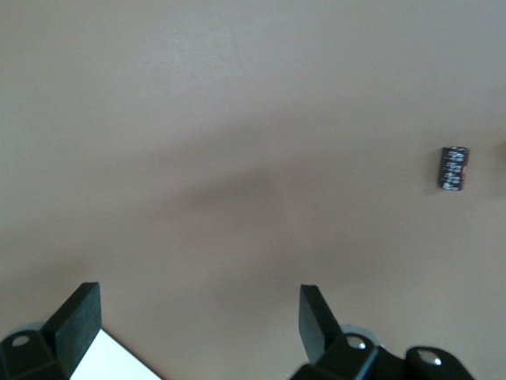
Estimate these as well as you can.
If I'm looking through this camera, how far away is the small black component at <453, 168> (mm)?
485 millimeters.
